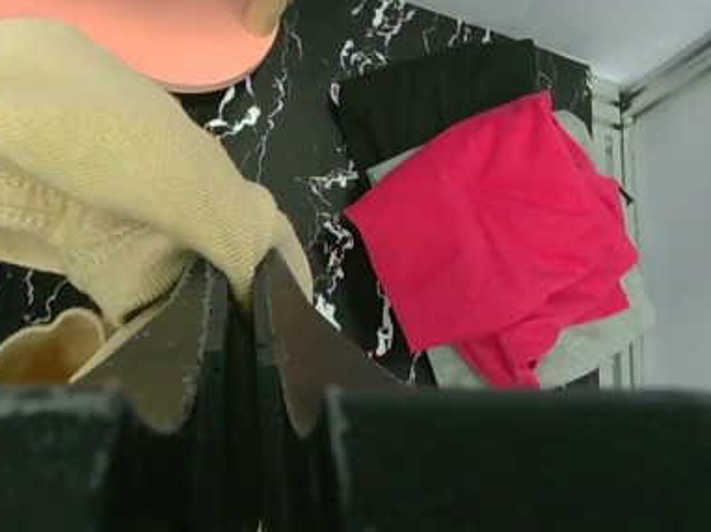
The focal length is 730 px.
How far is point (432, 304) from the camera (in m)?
0.57
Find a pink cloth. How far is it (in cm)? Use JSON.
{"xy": [496, 239], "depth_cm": 58.3}
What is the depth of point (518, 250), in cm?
58.0
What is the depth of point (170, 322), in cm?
10.1
